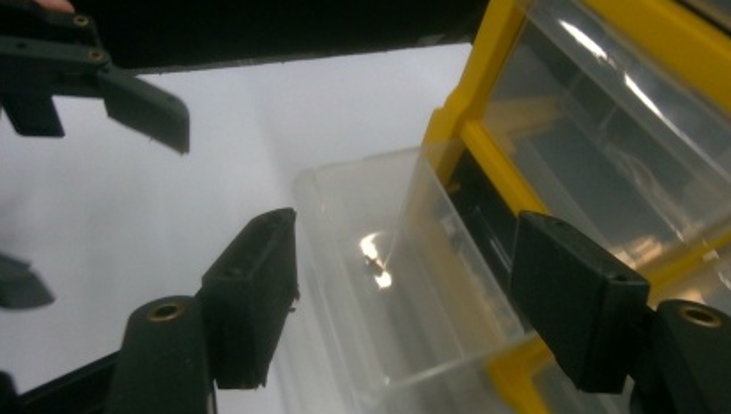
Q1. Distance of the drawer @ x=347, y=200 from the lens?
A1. 25 centimeters

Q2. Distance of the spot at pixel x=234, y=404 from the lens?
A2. 23 centimeters

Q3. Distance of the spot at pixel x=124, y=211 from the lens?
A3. 30 centimeters

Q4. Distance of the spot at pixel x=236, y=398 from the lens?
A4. 23 centimeters

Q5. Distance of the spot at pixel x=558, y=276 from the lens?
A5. 8 centimeters

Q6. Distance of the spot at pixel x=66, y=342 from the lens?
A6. 24 centimeters

